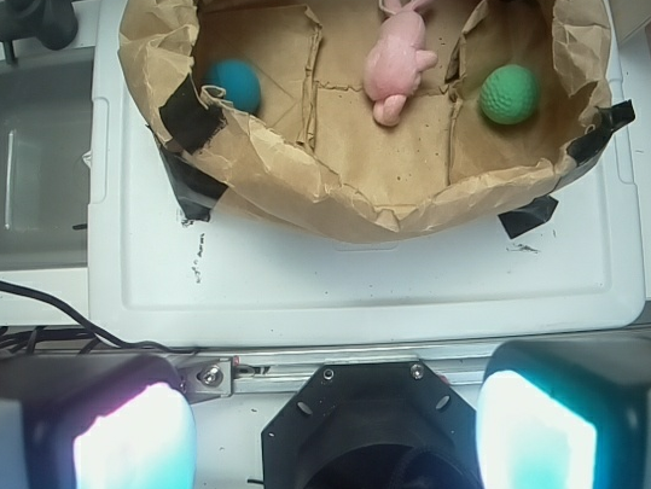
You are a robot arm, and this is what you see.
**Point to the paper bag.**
(354,202)

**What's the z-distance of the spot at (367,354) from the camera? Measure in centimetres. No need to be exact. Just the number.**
29

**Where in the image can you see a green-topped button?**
Not in this picture

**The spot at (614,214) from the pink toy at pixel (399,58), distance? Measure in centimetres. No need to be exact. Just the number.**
20

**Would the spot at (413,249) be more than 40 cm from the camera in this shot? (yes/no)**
No

